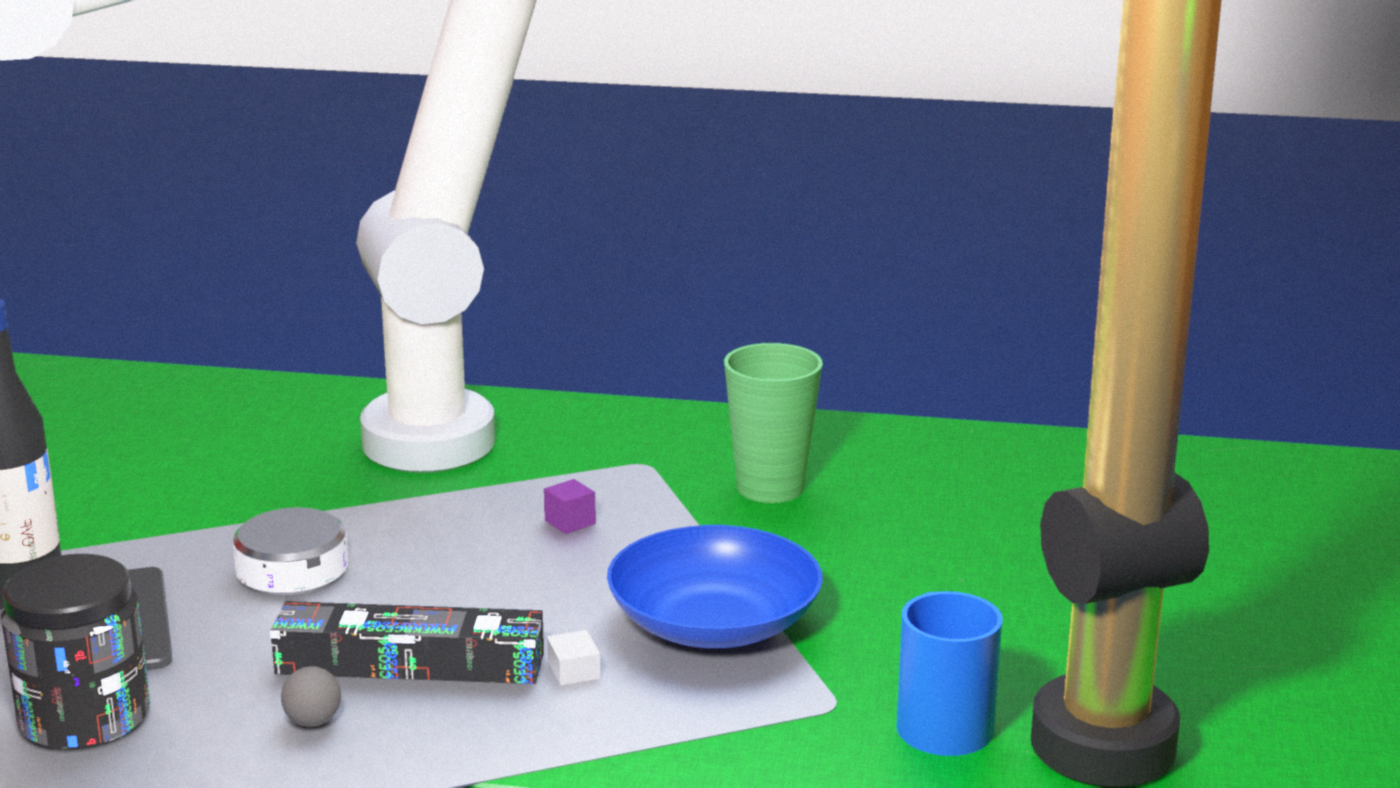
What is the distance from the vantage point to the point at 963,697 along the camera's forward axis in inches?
52.19

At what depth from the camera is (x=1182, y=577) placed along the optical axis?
127.6 centimetres

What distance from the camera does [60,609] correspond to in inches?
51.14

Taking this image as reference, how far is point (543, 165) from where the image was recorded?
17.223 feet

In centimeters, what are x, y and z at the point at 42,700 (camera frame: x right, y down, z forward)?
(-42.7, 19.9, 132.1)

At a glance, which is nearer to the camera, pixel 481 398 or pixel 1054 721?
pixel 1054 721

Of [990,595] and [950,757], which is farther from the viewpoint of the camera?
[990,595]

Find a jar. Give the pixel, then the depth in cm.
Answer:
(75, 651), 130.7 cm

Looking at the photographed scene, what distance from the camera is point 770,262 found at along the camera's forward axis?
15.045 ft

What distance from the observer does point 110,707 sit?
4.378ft

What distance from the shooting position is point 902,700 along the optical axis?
135.2cm

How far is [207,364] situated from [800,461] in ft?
8.47

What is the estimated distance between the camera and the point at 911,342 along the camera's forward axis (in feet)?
13.62

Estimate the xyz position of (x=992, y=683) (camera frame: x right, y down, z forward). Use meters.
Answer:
(0.192, 0.190, 1.337)

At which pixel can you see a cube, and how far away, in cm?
(569, 506), 161.8 cm

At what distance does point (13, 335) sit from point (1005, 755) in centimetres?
326.3

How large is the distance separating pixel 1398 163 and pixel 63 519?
439.3cm

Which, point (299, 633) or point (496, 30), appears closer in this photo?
point (299, 633)

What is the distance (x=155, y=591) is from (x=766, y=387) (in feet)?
1.63
